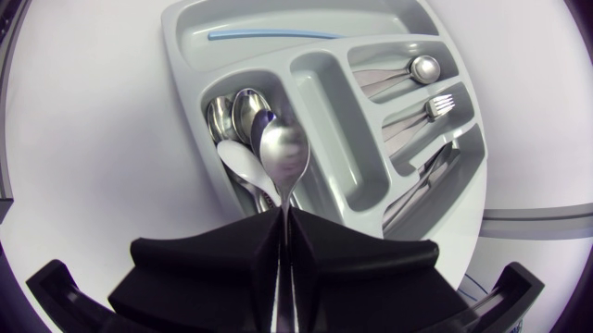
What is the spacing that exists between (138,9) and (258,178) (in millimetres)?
222

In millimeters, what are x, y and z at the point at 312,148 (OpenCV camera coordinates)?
(16, -5, 139)

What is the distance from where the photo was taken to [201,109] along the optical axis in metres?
0.125

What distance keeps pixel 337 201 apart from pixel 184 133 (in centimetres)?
12.5

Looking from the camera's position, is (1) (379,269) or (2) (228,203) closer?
(1) (379,269)

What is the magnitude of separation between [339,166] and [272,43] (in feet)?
0.432

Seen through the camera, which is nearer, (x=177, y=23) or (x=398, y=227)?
(x=177, y=23)

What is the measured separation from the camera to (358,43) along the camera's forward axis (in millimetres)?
156

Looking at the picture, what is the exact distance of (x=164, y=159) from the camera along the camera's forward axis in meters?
0.142

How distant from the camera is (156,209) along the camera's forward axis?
13.5 cm

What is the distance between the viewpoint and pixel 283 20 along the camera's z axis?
189 millimetres

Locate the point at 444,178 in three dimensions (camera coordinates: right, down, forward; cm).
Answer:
(21.3, 3.0, 22.9)

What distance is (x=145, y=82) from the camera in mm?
142

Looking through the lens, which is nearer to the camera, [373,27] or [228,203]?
[228,203]

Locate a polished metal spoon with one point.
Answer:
(283, 152)

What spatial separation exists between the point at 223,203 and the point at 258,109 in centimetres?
6.8

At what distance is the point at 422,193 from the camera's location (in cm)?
21.4

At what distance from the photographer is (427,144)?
0.210 meters
